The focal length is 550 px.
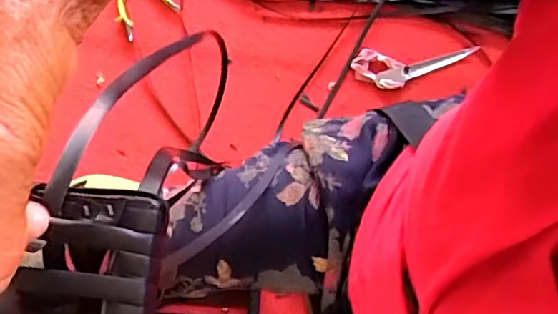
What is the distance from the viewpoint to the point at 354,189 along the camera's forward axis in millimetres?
469

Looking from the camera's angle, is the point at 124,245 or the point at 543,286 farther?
the point at 543,286

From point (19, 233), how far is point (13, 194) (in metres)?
0.01

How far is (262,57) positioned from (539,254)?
74.4cm

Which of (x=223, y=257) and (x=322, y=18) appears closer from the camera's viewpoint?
(x=223, y=257)

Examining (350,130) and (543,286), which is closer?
(543,286)

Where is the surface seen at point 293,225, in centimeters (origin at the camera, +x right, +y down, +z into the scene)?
(1.3, 5.9, 47.8)

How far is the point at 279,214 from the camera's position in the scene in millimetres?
475

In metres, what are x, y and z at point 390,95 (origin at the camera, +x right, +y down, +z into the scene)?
(0.188, -0.103, 0.925)

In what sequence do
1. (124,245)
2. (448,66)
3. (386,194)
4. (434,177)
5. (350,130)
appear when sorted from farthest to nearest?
(448,66) → (350,130) → (386,194) → (434,177) → (124,245)

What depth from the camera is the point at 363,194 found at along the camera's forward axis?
0.46 metres

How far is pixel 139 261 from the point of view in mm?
213

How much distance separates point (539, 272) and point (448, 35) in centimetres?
74.9

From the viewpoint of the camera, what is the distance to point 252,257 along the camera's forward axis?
1.576 feet

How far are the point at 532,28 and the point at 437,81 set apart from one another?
67.4 cm

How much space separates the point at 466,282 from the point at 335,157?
0.633ft

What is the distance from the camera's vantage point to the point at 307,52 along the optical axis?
3.157ft

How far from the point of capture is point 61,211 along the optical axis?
21.6cm

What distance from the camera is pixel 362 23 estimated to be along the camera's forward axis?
955mm

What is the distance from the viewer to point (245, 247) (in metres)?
0.48

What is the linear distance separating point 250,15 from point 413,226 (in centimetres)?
67.7

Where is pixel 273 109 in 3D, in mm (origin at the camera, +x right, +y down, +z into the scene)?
(-9, -82, 946)

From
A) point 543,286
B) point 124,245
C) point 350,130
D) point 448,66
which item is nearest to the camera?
point 124,245
